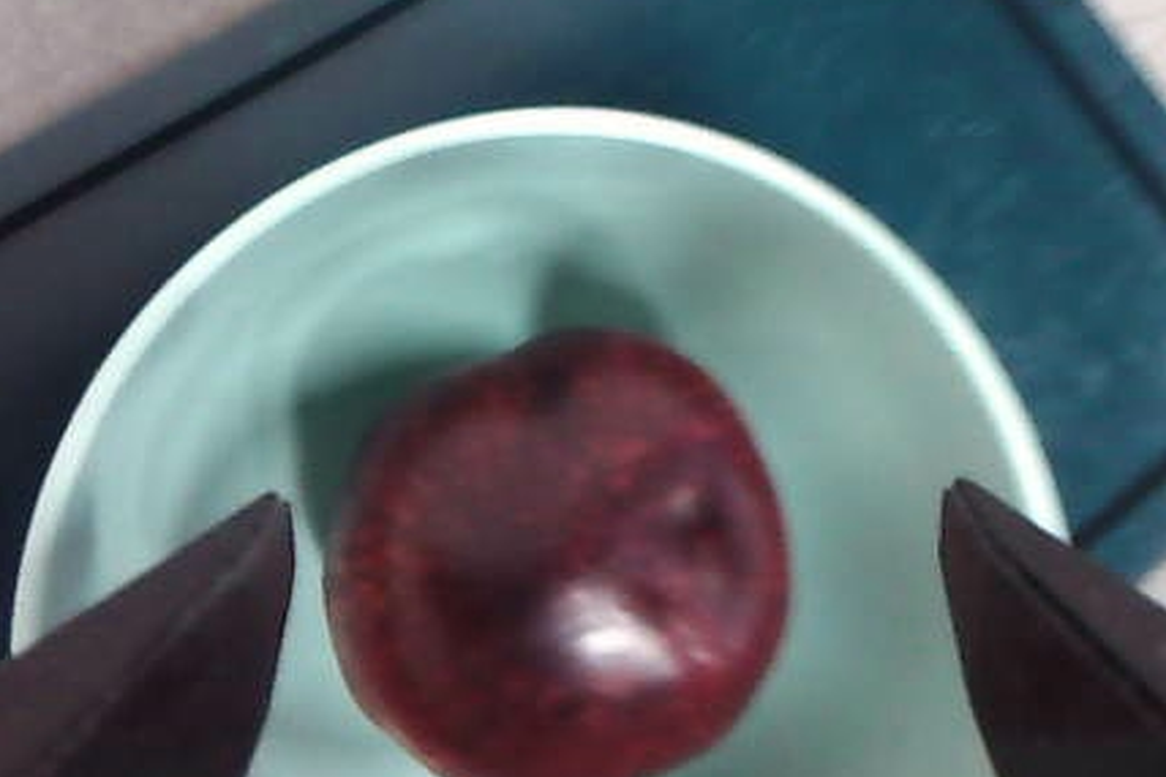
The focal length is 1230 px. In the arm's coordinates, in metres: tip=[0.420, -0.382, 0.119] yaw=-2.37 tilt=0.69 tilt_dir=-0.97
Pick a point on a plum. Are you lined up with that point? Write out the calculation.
Plum: at (557, 562)
Going straight down, the gripper lands at: (599, 541)
Gap right in the image ≈ -0.005 m
Gap up in the image ≈ -0.002 m
Image right, in the arm's axes = (cos(yaw), sin(yaw)) = (cos(-2.37), sin(-2.37)) = (-0.717, -0.697)
Image up, in the arm's axes = (-sin(yaw), cos(yaw)) = (0.697, -0.717)
Move = gap right × image right + gap up × image up = -0.005 × (-0.717, -0.697) + (-0.002) × (0.697, -0.717) = (0.002, 0.005) m
Target = tip + move = (0.420, -0.382) + (0.002, 0.005) = (0.422, -0.377) m
Length of the move = √(0.002² + 0.005²) = 0.005 m
Lined up (within 0.02 m)? 0.005 < 0.02, so yes
